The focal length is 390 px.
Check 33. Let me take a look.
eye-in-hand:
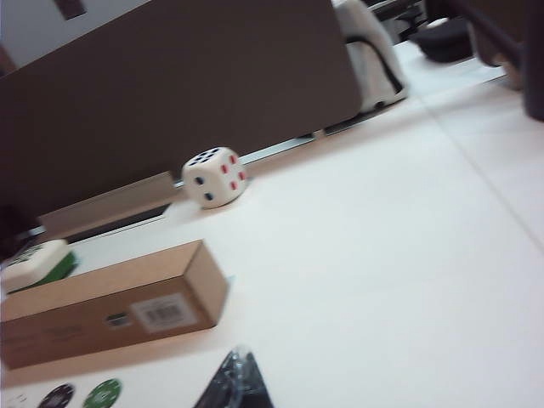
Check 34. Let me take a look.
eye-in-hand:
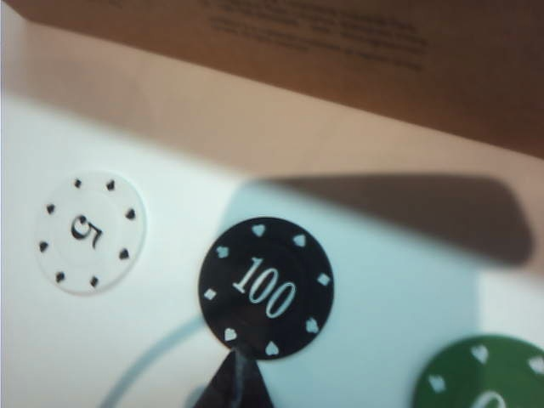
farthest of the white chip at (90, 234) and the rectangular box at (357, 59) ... white chip
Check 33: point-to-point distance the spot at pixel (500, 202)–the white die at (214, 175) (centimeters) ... 40.9
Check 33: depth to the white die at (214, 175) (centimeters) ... 63.1
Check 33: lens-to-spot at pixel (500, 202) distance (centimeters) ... 38.3
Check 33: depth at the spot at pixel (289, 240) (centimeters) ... 47.8
